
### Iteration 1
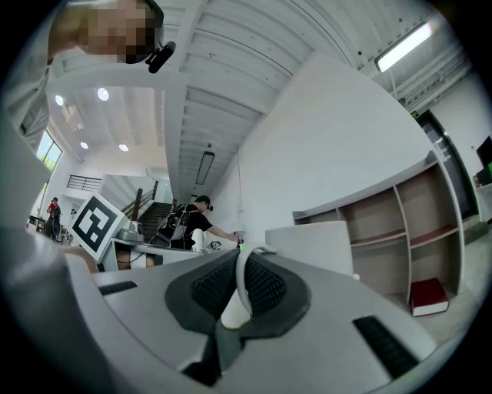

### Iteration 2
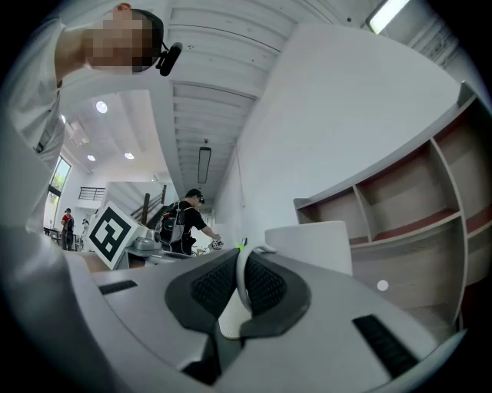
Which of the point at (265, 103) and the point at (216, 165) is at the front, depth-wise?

the point at (265, 103)

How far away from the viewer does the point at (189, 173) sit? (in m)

roughly 2.95m

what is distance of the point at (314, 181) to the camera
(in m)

roughly 0.63m

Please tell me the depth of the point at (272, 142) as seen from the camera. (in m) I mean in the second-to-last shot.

roughly 1.31m

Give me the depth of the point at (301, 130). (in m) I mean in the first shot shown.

roughly 0.92m

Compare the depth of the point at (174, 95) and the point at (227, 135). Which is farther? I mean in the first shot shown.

the point at (227, 135)

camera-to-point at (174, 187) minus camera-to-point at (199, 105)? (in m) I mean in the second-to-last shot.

roughly 1.94m

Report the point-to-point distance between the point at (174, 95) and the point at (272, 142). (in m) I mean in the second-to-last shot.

roughly 1.36m

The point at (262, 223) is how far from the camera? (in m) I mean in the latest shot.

roughly 1.18m

